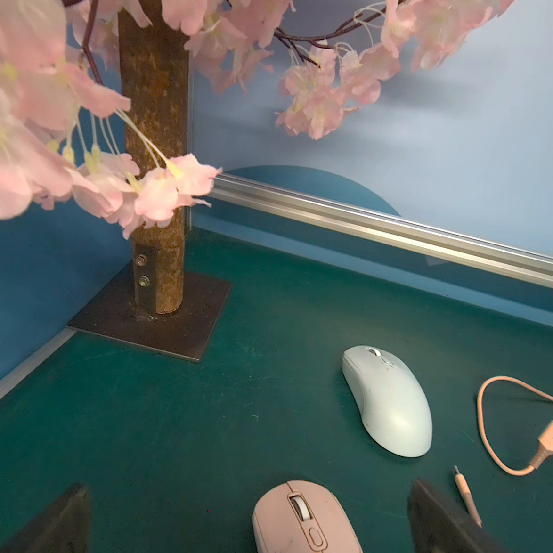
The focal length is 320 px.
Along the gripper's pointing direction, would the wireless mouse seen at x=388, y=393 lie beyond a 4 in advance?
Yes
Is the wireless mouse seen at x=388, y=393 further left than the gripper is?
No
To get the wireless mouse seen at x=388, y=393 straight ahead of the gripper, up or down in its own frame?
Down
